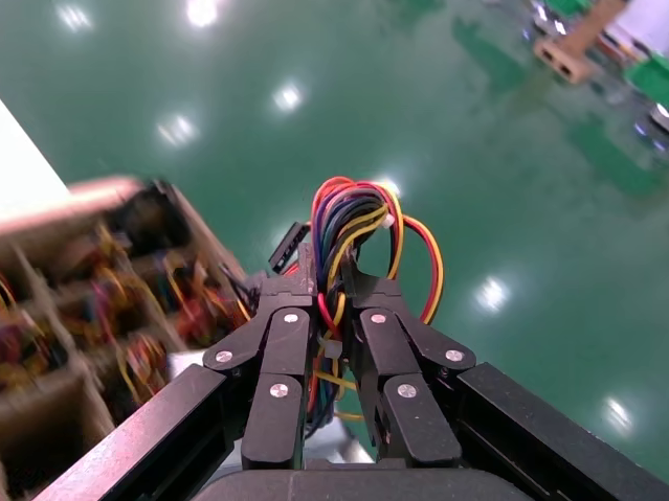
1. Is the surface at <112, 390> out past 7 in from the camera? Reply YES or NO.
YES
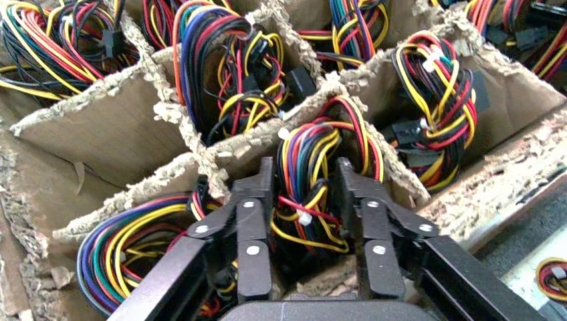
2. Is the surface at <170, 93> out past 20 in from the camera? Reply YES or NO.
NO
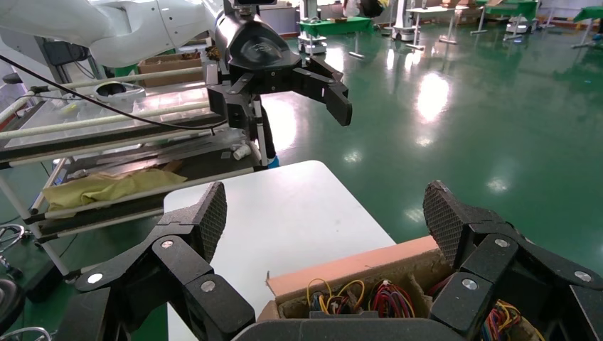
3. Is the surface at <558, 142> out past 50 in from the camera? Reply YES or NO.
YES
